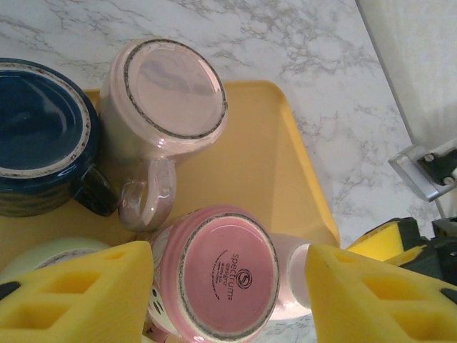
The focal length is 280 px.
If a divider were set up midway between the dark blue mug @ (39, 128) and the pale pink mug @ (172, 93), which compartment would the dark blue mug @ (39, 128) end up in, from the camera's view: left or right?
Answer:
left
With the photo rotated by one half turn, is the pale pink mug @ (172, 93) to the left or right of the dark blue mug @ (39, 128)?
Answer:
left
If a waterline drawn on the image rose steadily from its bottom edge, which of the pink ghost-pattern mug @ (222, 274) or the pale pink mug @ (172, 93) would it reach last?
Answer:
the pale pink mug
